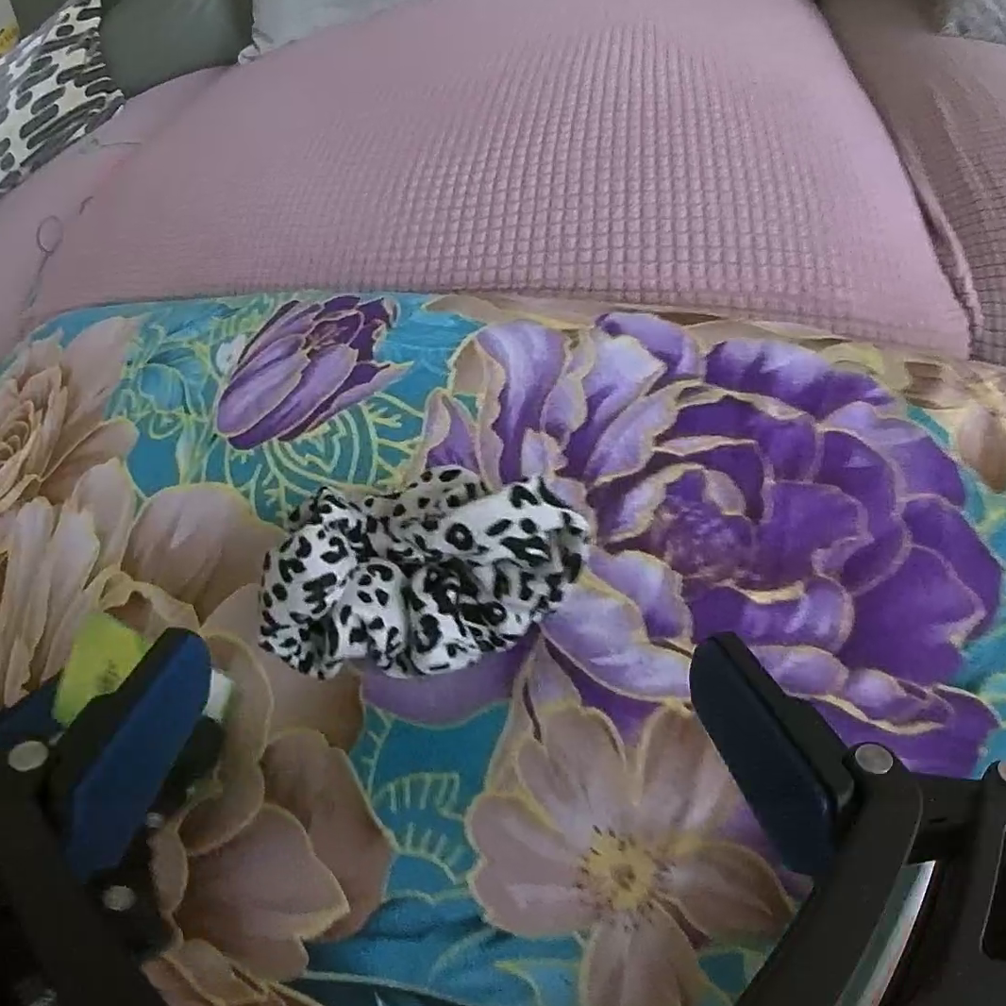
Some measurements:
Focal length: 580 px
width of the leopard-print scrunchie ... 5.1 cm
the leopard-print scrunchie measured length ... 7.5 cm
